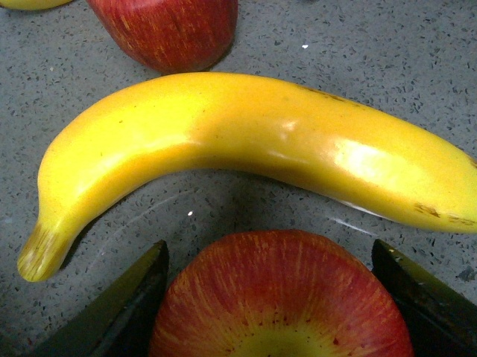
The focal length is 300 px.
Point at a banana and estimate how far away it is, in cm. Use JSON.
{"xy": [318, 141], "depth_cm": 10.7}
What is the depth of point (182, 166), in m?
0.12
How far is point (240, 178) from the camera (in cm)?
14.4
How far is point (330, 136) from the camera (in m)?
0.11
